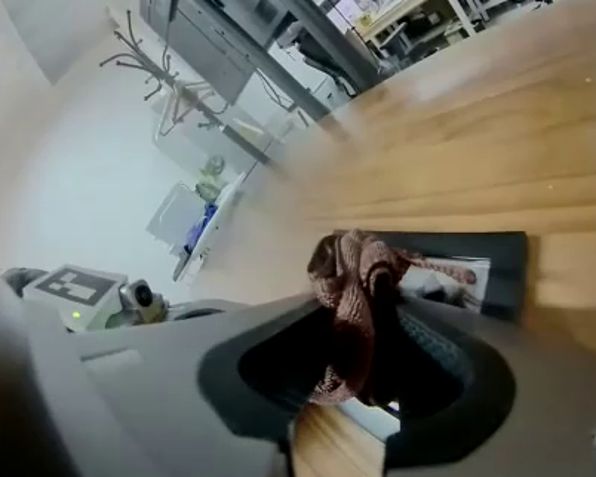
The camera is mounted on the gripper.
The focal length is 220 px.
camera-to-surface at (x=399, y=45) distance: 3 feet.
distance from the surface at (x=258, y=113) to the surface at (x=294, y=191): 7 feet.
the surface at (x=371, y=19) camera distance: 5 feet.
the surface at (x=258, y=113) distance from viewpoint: 7 feet.
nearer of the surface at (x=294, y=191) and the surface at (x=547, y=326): The surface at (x=547, y=326).
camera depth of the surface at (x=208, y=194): 5 feet.
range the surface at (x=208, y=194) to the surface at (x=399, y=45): 5 feet.
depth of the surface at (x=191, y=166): 6 feet.
